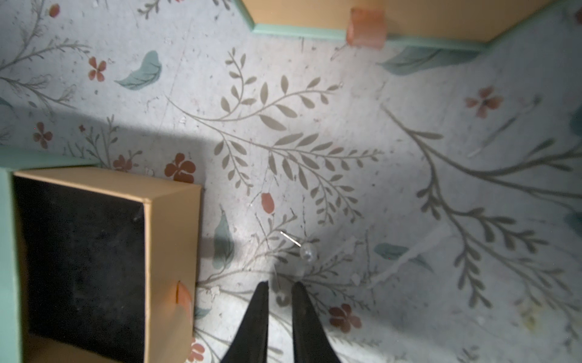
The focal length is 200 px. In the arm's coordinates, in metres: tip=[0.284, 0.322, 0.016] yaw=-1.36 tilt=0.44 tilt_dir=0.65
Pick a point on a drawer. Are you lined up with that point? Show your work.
Drawer: pixel (81, 252)
Spot straight below the gripper: (286, 286)
Error right in the image ≈ -0.095 m
Error up in the image ≈ 0.017 m
Image right, in the arm's axes = (cos(yaw), sin(yaw)) = (cos(-1.36), sin(-1.36)) = (0.209, -0.978)
Image up, in the arm's axes = (-sin(yaw), cos(yaw)) = (0.978, 0.209)
Move = error right × image right + error up × image up = -0.095 × (0.209, -0.978) + 0.017 × (0.978, 0.209) = (-0.003, 0.096) m
Target = tip + move = (0.284, 0.322) + (-0.003, 0.096) = (0.281, 0.418) m
Length of the move = √((-0.003)² + 0.096²) = 0.096 m
Lined up (within 0.02 m)? 0.096 ≥ 0.02, so no
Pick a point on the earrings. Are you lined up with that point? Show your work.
Earrings: pixel (280, 295)
Spot straight below the gripper: (286, 286)
Error right in the image ≈ -0.003 m
Error up in the image ≈ -0.004 m
Image right, in the arm's axes = (cos(yaw), sin(yaw)) = (cos(-1.36), sin(-1.36)) = (0.209, -0.978)
Image up, in the arm's axes = (-sin(yaw), cos(yaw)) = (0.978, 0.209)
Move = error right × image right + error up × image up = -0.003 × (0.209, -0.978) + (-0.004) × (0.978, 0.209) = (-0.005, 0.002) m
Target = tip + move = (0.284, 0.322) + (-0.005, 0.002) = (0.279, 0.324) m
Length of the move = √((-0.005)² + 0.002²) = 0.005 m
Lined up (within 0.02 m)? 0.005 < 0.02, so yes
